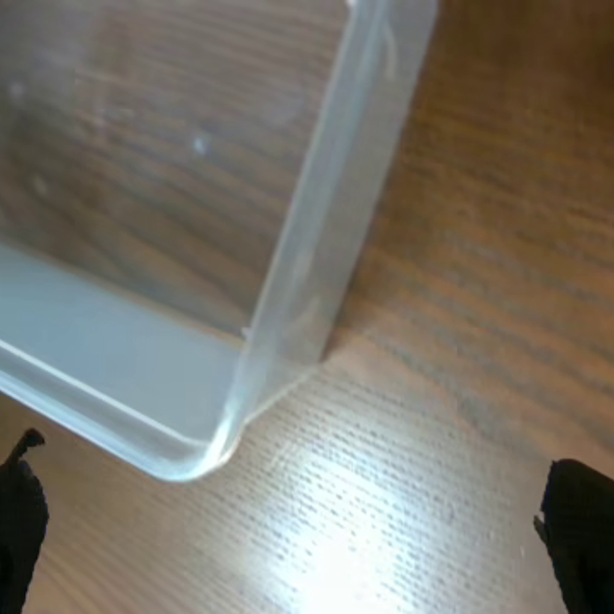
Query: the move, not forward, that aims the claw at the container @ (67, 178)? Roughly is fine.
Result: 12 cm left, then 1 cm up.
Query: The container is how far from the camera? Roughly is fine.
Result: 28 cm.
